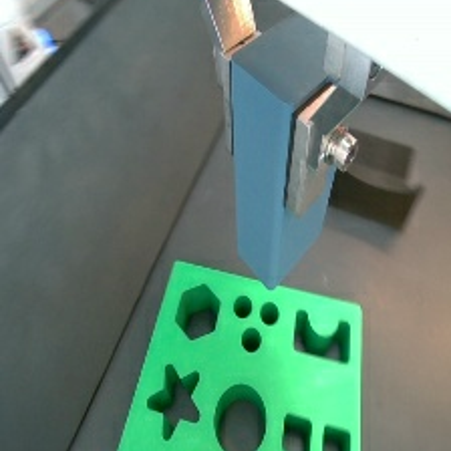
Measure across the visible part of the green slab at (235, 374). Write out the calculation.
True size ≈ 23.0 cm
Endpoints: (141, 373), (359, 376)
Size in pixels = sqrt((359 - 141)^2 + (376 - 373)^2) = 218 px
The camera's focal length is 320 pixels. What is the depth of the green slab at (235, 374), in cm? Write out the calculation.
Distance from the camera = focal length * true size / size in pixels = 320 * 23.0 / 218 = 33.8 cm
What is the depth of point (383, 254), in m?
0.457
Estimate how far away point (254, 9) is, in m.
0.640
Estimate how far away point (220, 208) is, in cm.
49.4
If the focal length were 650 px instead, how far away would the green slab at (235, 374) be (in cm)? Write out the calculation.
Distance from the camera = focal length * true size / size in pixels = 650 * 23.0 / 218 = 68.6 cm
